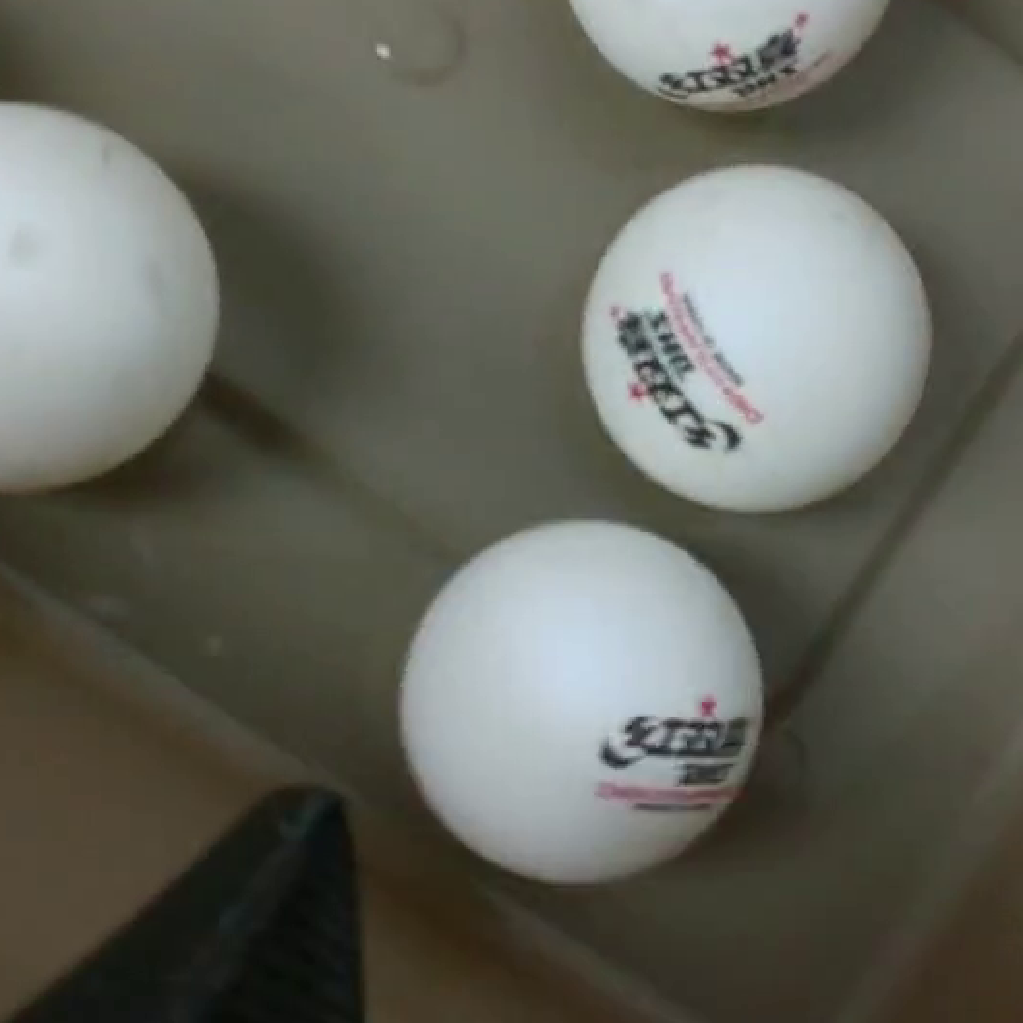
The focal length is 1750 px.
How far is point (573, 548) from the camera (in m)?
0.18
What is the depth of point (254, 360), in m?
0.20
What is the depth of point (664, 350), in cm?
17.8
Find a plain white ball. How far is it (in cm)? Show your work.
Position in the image: (755, 333)
Edge pixels: (634, 216), (879, 461)
Size in pixels = sqrt((879 - 634)^2 + (461 - 216)^2) = 346 px
Actual size: about 3.7 cm
Distance = focal length * actual size / size in pixels = 1750 * 3.7 / 346 = 18.7 cm
